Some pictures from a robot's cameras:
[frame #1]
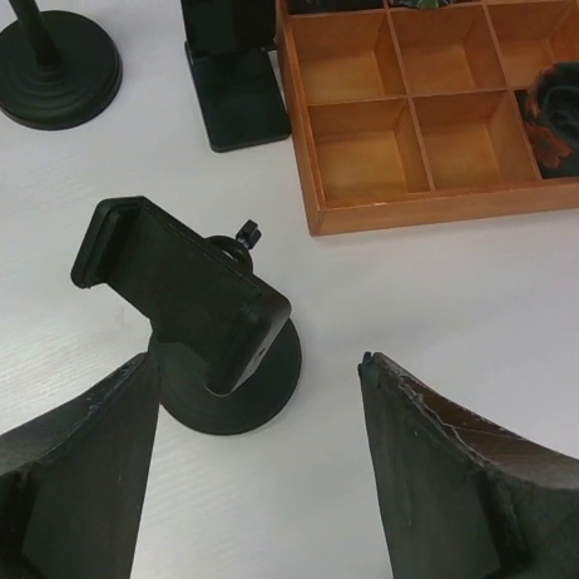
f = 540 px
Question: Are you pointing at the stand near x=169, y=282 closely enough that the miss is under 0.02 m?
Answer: No.

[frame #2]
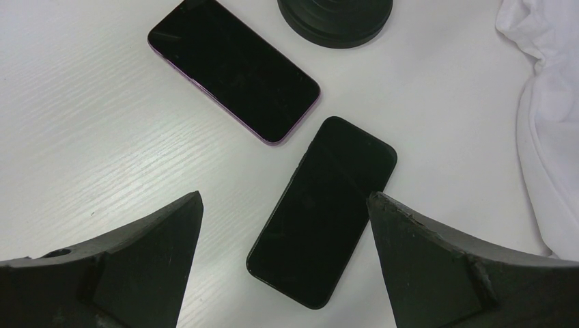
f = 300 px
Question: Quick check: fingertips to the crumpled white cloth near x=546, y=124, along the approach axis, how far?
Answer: 0.113 m.

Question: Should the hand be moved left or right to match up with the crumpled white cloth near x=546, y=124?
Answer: Right.

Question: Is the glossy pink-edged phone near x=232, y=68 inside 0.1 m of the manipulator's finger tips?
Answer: No.

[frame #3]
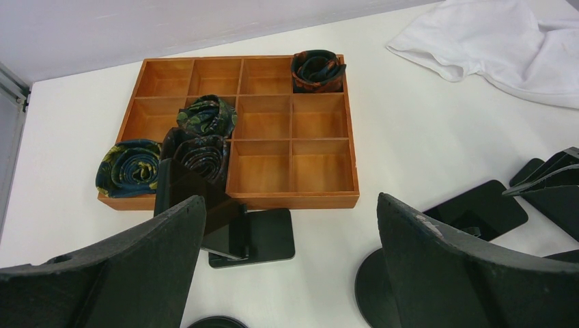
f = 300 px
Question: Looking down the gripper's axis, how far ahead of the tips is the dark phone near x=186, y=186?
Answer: 0.075 m.

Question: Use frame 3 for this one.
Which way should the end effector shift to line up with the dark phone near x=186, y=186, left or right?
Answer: Left.

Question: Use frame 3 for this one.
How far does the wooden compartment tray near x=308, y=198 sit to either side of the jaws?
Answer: 0.022 m to the right.

